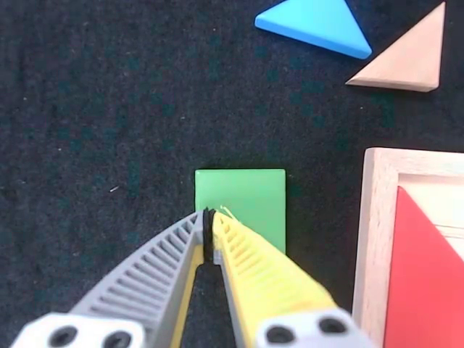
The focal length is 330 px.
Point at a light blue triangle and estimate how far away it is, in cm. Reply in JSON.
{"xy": [315, 21], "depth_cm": 12.7}
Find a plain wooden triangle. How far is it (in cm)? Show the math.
Pixel: (409, 61)
Edges: (394, 42), (433, 89)
Apparent size = √((433 − 394)² + (89 − 42)²) = 61 px
True size ≈ 2.4 cm
Distance from the camera = focal length × true size ÷ apparent size = 330 × 2.4 ÷ 61 = 13.0 cm
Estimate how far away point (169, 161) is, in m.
0.133
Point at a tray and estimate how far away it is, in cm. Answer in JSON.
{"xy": [373, 232], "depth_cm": 13.2}
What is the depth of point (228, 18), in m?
0.132
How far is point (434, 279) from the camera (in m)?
0.129
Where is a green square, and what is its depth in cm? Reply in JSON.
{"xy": [241, 204], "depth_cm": 12.7}
